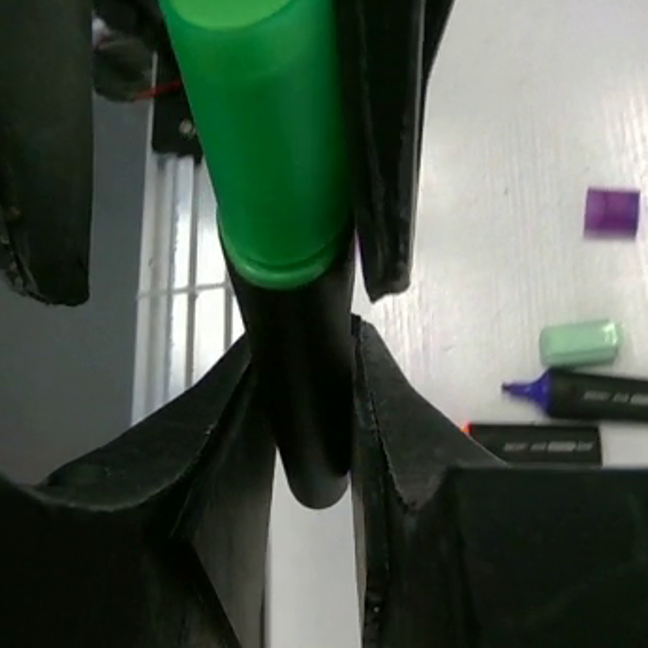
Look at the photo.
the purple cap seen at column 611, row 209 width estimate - 0.031 metres
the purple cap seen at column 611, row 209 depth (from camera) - 0.438 metres
